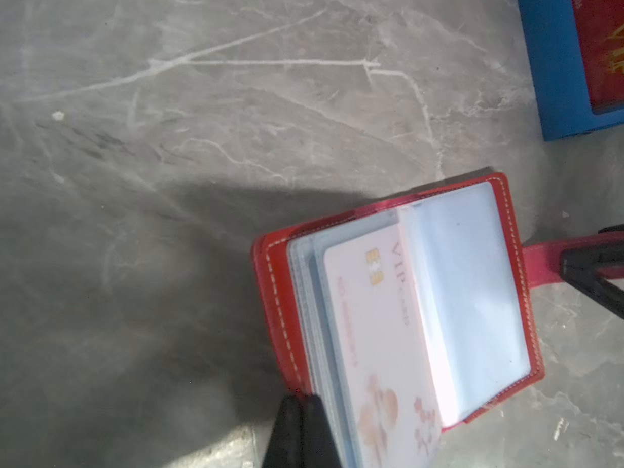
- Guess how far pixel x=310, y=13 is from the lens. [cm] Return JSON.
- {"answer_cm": 14.5}
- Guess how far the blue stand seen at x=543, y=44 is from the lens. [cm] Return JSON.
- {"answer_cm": 19.1}
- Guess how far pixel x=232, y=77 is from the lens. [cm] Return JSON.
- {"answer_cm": 13.0}
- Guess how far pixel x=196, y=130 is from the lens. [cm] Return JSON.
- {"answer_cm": 12.4}
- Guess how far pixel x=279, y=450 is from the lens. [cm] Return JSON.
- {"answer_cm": 7.4}
